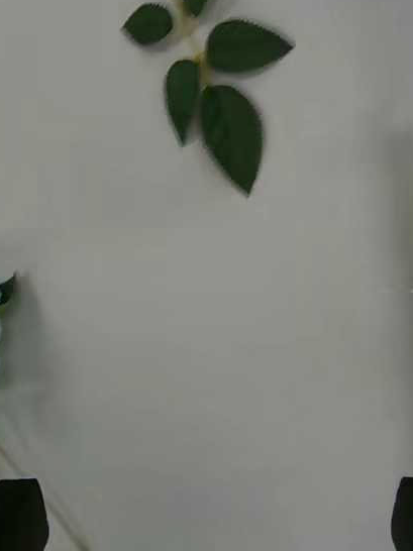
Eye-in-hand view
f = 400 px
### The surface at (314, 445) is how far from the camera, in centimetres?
The surface at (314, 445) sits about 27.2 cm away.

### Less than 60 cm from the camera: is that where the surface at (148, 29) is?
Yep.

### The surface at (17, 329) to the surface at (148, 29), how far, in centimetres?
I'd say 27.8 cm.

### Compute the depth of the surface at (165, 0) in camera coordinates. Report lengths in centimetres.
29.3 cm or so.

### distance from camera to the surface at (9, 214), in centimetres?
36.7 cm.

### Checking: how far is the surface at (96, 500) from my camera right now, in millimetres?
I'd say 350 mm.

